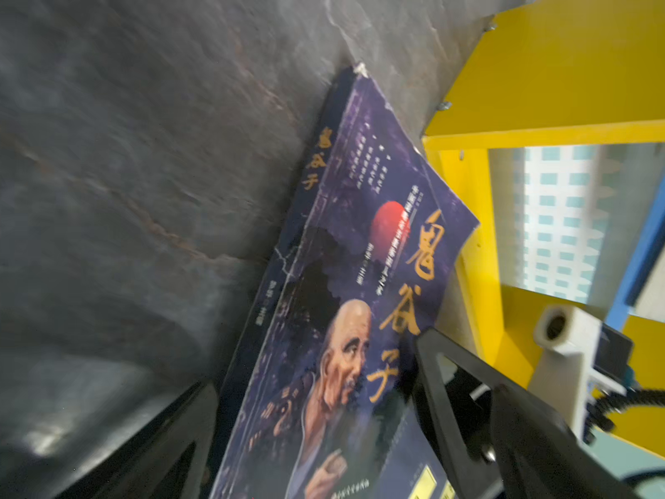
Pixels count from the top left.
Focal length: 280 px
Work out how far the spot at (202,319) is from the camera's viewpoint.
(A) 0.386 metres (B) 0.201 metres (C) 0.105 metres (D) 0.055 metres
C
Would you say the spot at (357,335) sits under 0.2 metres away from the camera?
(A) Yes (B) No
A
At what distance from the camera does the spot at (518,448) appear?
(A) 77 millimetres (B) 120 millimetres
A
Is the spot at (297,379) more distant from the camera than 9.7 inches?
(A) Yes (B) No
B
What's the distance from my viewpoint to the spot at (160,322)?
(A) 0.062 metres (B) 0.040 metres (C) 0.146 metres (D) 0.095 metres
D
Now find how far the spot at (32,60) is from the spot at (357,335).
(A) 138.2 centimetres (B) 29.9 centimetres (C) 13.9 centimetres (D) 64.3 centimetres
C
